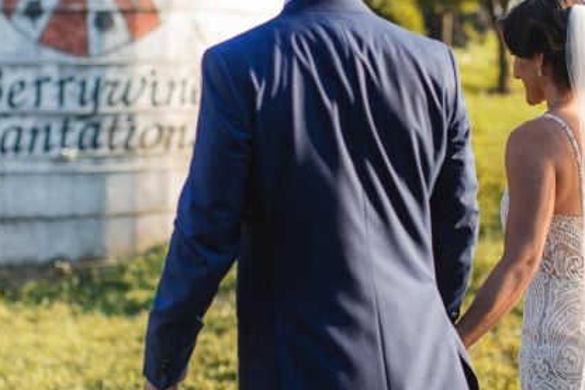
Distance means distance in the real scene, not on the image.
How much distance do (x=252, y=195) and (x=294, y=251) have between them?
18 centimetres

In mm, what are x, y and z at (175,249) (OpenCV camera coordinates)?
(-284, 132, 2856)

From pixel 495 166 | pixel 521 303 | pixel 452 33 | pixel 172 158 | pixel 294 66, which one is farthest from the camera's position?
pixel 452 33

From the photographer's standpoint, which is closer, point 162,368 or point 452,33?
point 162,368

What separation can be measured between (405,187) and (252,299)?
0.48 metres

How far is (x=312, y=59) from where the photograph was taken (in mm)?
2873

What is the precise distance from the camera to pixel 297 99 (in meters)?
2.85

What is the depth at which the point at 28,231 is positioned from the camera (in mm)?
10485

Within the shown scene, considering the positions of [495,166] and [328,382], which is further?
[495,166]

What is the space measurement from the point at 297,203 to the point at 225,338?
5.21 m

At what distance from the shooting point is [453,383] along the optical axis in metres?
3.07

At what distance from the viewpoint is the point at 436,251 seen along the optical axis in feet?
10.7

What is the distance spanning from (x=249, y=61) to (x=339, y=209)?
16.6 inches

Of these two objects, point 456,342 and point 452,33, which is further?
point 452,33

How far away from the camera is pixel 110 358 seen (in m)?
7.84

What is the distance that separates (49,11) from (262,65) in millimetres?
7768

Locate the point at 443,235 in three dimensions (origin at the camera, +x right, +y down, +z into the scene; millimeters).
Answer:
(417, 112, 3249)

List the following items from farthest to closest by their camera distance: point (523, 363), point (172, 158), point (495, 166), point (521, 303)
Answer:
point (495, 166) → point (172, 158) → point (521, 303) → point (523, 363)

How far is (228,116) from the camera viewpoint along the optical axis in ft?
9.24

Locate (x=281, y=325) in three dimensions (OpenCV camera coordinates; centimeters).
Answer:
(-3, 32, 288)

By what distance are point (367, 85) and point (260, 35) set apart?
290 millimetres

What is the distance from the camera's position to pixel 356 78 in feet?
9.47

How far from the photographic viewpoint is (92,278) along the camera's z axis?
1046cm
